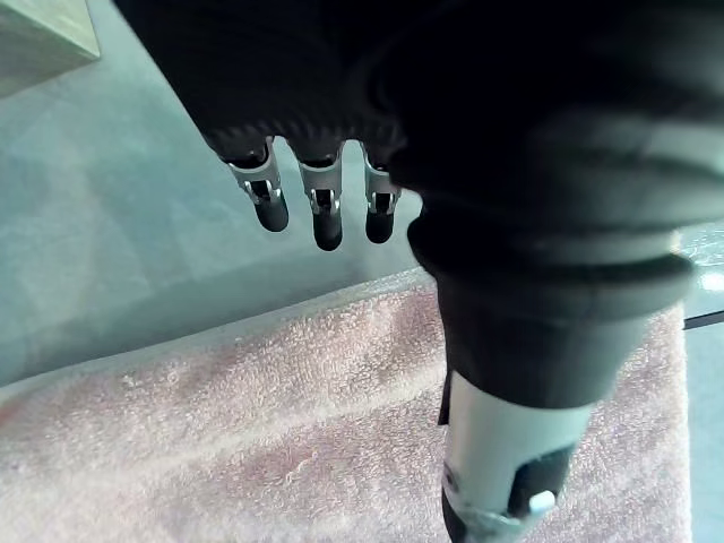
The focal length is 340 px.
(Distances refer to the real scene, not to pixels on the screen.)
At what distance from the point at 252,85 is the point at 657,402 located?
257 mm

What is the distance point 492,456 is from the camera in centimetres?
7.6

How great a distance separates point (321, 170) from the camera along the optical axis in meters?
0.13

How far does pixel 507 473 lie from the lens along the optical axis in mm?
76

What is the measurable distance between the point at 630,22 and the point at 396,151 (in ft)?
0.12

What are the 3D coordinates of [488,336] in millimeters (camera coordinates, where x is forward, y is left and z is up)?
(65, -22, -10)

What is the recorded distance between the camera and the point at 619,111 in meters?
0.04

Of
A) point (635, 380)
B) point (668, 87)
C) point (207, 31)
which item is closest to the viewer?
point (668, 87)

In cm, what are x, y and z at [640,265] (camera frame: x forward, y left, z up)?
(5.6, -4.4, 0.3)

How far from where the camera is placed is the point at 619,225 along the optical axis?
0.167ft

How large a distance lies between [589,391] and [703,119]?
1.87 inches

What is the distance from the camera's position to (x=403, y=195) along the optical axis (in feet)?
0.67

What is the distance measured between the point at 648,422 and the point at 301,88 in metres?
0.25

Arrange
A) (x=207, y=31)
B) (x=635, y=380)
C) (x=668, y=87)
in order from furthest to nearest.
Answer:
1. (x=635, y=380)
2. (x=207, y=31)
3. (x=668, y=87)

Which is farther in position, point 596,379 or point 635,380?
point 635,380

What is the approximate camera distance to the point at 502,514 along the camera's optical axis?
0.267 feet

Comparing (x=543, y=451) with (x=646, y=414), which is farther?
(x=646, y=414)

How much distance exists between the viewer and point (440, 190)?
60mm

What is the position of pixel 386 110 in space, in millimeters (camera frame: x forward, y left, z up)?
(61, -3, 31)

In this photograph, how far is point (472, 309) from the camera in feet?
0.21

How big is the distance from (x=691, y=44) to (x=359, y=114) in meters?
0.05

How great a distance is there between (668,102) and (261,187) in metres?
0.13
